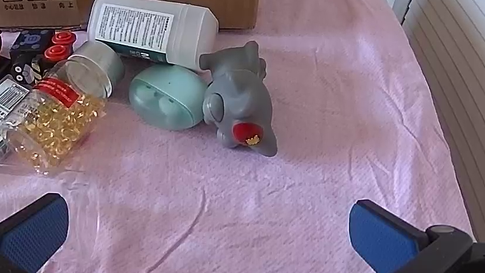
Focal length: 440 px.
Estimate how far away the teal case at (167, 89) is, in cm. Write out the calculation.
Actual size: about 4.6 cm
Opposite edges: (163, 128), (170, 65)
Size in pixels = sqrt((170 - 163)^2 + (128 - 65)^2) = 63 px
Distance from the camera = focal length * actual size / size in pixels = 440 * 4.6 / 63 = 32.1 cm
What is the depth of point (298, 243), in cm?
24.2
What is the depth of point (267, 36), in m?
0.375
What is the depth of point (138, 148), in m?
0.288
